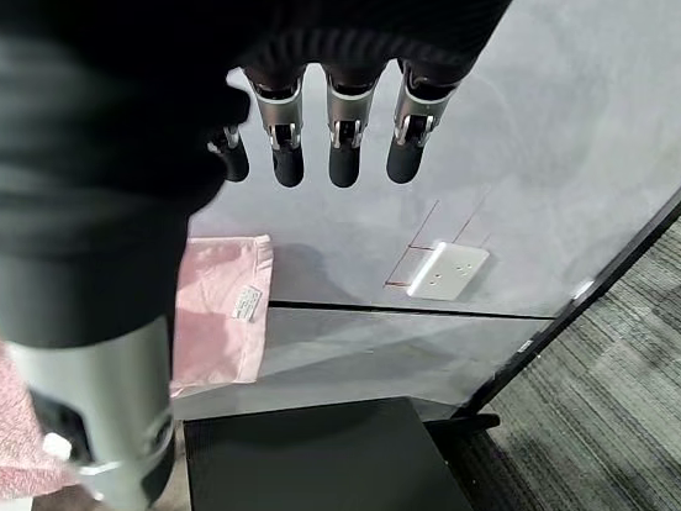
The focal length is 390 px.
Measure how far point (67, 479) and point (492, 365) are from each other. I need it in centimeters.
Looks like 69.3 cm.
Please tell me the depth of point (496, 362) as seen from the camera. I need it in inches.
Roughly 30.2 in from the viewpoint.
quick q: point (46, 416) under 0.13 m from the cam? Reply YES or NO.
YES.
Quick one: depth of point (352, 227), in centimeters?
That's 42.0 cm.
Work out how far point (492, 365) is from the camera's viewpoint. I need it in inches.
Approximately 30.3 in.
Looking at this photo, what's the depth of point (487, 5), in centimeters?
8.1 cm, roughly.
